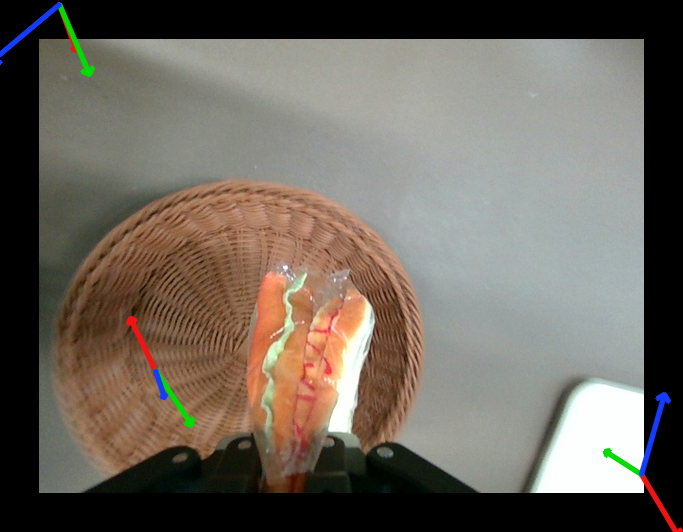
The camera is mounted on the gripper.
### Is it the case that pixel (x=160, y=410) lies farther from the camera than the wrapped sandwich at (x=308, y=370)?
yes

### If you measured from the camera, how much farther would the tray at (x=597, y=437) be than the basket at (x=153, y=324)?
~12.6 cm

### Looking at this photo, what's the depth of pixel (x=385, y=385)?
~33.9 cm

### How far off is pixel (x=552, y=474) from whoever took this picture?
~43.6 cm

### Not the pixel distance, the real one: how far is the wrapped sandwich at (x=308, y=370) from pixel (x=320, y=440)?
~2.7 cm

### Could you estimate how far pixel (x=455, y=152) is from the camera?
~35.0 cm

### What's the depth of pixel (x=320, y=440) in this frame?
~11.6 cm

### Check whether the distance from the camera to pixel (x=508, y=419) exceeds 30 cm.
yes

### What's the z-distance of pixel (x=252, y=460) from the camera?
~10.6 cm

